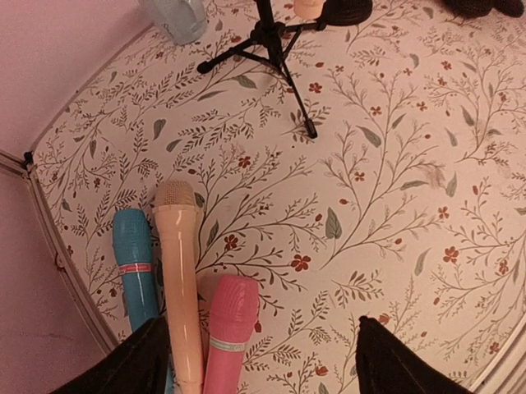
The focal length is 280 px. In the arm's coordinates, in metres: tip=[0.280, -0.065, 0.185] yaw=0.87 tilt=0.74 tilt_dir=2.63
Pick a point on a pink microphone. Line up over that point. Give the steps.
Pink microphone: pixel (236, 297)
Going straight down, the gripper lands at: (292, 294)
Gap right in the image ≈ -0.046 m
Gap up in the image ≈ 0.000 m
Image right, in the arm's axes = (cos(yaw), sin(yaw)) = (cos(0.87), sin(0.87)) = (0.645, 0.764)
Image up, in the arm's axes = (-sin(yaw), cos(yaw)) = (-0.764, 0.645)
Move = gap right · image right + gap up · image up = -0.046 · (0.645, 0.764) + 0.000 · (-0.764, 0.645) = (-0.030, -0.035) m
New position = tip + move = (0.280, -0.065) + (-0.030, -0.035) = (0.250, -0.100) m
Distance to move = √((-0.030)² + (-0.035)²) = 0.046 m
Lined up to begin with (within 0.02 m)? 0.046 ≥ 0.02, so no
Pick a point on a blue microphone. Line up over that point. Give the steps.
Blue microphone: pixel (132, 242)
Going straight down, the gripper lands at: (292, 294)
Gap right in the image ≈ -0.161 m
Gap up in the image ≈ 0.048 m
Image right, in the arm's axes = (cos(yaw), sin(yaw)) = (cos(0.87), sin(0.87)) = (0.645, 0.764)
Image up, in the arm's axes = (-sin(yaw), cos(yaw)) = (-0.764, 0.645)
Move = gap right · image right + gap up · image up = -0.161 · (0.645, 0.764) + 0.048 · (-0.764, 0.645) = (-0.141, -0.092) m
New position = tip + move = (0.280, -0.065) + (-0.141, -0.092) = (0.139, -0.157) m
Distance to move = √((-0.141)² + (-0.092)²) = 0.168 m
Lined up to begin with (within 0.02 m)? 0.168 ≥ 0.02, so no
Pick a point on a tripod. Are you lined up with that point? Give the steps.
Tripod: pixel (267, 33)
Going straight down, the gripper lands at: (292, 294)
Gap right in the image ≈ -0.010 m
Gap up in the image ≈ 0.263 m
Image right, in the arm's axes = (cos(yaw), sin(yaw)) = (cos(0.87), sin(0.87)) = (0.645, 0.764)
Image up, in the arm's axes = (-sin(yaw), cos(yaw)) = (-0.764, 0.645)
Move = gap right · image right + gap up · image up = -0.010 · (0.645, 0.764) + 0.263 · (-0.764, 0.645) = (-0.207, 0.162) m
New position = tip + move = (0.280, -0.065) + (-0.207, 0.162) = (0.073, 0.097) m
Distance to move = √((-0.207)² + 0.162²) = 0.263 m
Lined up (within 0.02 m)? 0.263 ≥ 0.02, so no
